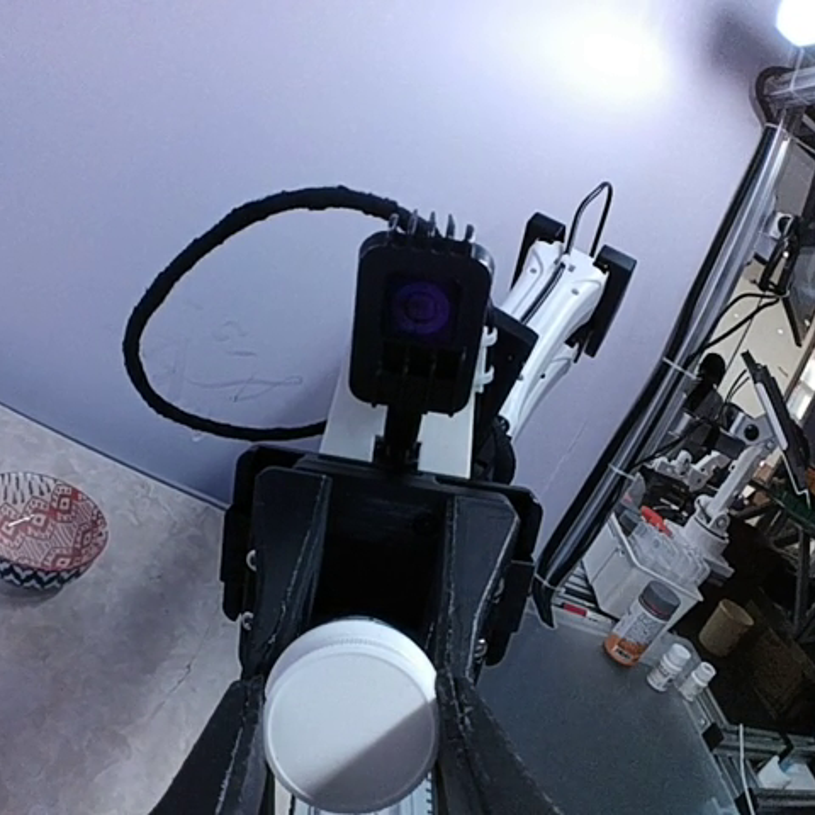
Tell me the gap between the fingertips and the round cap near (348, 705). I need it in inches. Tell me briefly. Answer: Something like 0.5in.
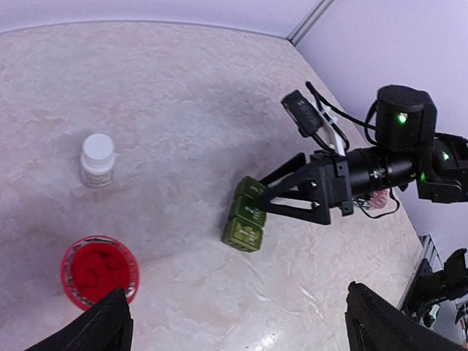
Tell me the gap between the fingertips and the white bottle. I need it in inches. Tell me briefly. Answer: Something like 6.9in.
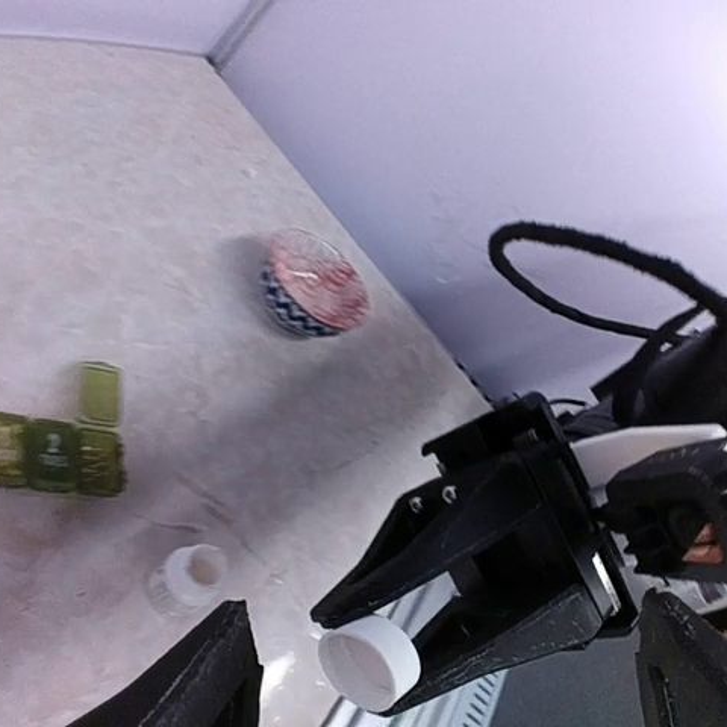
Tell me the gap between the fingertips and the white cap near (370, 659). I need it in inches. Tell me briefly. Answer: Something like 2.0in.
